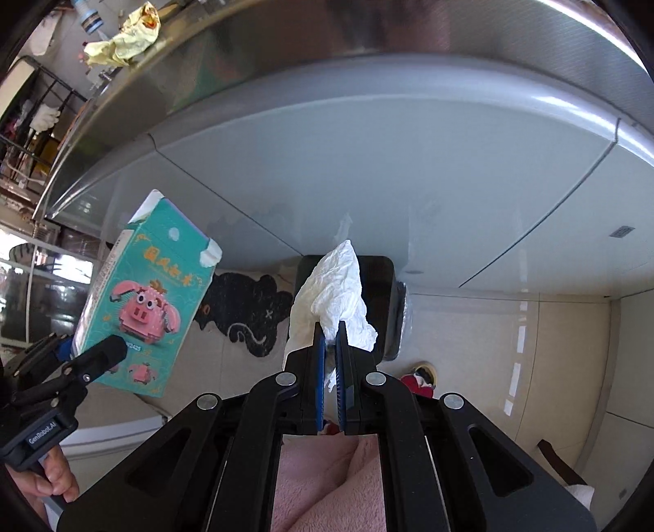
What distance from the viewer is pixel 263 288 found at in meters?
0.93

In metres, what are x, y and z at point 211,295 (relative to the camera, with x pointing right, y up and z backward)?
(-0.500, -0.116, -1.008)

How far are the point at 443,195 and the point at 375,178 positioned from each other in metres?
0.07

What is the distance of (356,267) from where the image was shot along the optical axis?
0.485ft

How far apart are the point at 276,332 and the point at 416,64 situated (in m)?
0.89

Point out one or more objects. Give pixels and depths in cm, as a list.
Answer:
- floor (531, 348): 60.3 cm
- slipper (421, 376): 67.1 cm
- dark bin (379, 286): 46.2 cm
- crumpled white tissue (331, 290): 12.7 cm

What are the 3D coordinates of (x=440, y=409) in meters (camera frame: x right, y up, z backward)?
(0.034, -0.042, -0.061)

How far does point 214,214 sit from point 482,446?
37.7 cm

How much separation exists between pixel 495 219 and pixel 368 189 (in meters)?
0.14

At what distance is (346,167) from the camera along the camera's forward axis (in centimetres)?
19.2

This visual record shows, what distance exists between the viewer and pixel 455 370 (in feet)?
2.22

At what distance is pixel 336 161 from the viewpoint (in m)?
0.18

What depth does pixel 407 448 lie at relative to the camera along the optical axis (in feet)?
0.15

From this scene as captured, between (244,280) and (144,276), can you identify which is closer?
(144,276)

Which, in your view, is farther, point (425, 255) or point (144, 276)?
point (425, 255)

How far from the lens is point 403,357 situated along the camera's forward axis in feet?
2.42

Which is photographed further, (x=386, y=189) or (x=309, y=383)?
(x=386, y=189)

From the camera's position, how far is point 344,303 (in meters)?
0.12
